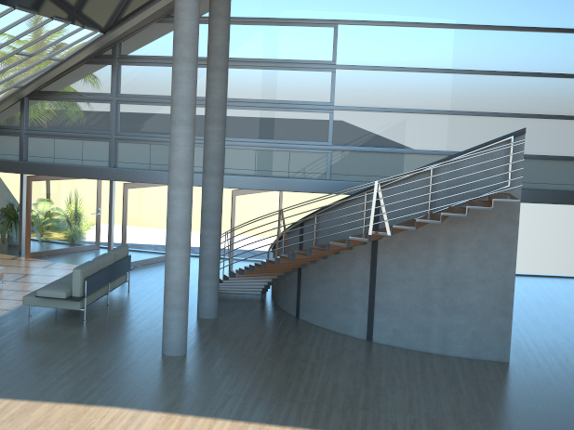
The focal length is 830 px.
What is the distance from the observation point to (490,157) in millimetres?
12841

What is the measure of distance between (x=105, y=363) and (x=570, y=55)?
39.7 ft

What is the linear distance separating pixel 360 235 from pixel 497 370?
9.35 ft

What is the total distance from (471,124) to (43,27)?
30.5ft

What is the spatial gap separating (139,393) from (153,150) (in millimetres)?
8817

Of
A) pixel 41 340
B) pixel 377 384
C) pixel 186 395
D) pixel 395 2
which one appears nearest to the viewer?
pixel 186 395

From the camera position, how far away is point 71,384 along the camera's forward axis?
10.9 meters

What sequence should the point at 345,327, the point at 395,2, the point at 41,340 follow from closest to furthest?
the point at 41,340, the point at 345,327, the point at 395,2

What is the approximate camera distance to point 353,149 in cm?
1814

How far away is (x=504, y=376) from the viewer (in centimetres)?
1247

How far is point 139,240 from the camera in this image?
18966 mm

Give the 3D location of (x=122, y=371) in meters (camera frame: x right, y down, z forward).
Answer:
(-2.32, 2.20, 11.60)

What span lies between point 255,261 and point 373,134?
399 cm

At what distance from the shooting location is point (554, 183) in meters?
18.4

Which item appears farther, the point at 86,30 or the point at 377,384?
the point at 86,30

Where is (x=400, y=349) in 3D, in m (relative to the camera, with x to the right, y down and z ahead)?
(1.81, 2.15, 13.52)

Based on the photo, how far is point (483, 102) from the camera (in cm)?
1815

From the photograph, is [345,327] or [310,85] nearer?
[345,327]

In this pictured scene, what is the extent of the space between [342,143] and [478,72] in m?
3.28

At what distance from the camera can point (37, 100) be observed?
19.2 metres

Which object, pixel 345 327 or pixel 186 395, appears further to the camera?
pixel 345 327

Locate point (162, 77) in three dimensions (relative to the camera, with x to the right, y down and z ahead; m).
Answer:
(-2.82, -3.12, 18.42)

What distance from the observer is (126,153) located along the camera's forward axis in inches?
739
